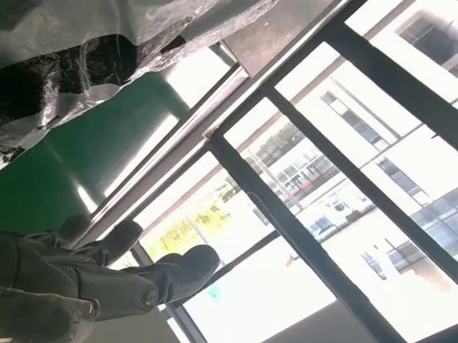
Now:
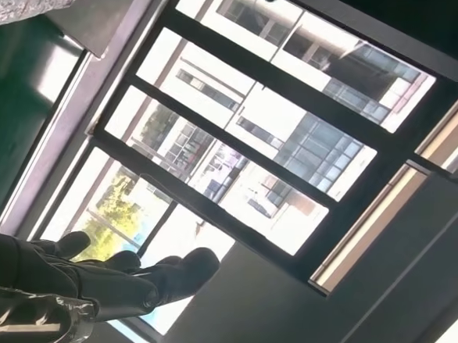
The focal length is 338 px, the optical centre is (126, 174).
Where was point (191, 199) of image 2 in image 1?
[290, 229]
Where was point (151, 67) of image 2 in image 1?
[293, 82]
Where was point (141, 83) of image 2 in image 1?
[277, 96]
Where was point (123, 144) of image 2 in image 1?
[237, 154]
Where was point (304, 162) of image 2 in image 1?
[455, 230]
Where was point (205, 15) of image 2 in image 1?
[378, 33]
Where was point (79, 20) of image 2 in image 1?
[245, 38]
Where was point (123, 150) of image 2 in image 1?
[234, 160]
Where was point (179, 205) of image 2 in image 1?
[279, 234]
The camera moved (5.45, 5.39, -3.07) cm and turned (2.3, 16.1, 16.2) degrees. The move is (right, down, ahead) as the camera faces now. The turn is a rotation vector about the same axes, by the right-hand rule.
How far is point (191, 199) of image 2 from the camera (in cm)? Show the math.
Match in image 1: (290, 229)
Lens distortion: small
Corrected for the turn = (290, 229) rotated by (-2.3, -16.1, -16.2) degrees = (195, 206)
Shift in y = 206 - 199 = 7 px, too small to triangulate
Depth by eye ~ 252.8 cm
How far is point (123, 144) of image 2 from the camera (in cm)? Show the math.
Match in image 1: (237, 154)
Lens distortion: small
Corrected for the turn = (237, 154) rotated by (-2.3, -16.1, -16.2) degrees = (132, 152)
Shift in x = 132 - 123 = 9 px, too small to triangulate
Depth by eye ~ 264.6 cm
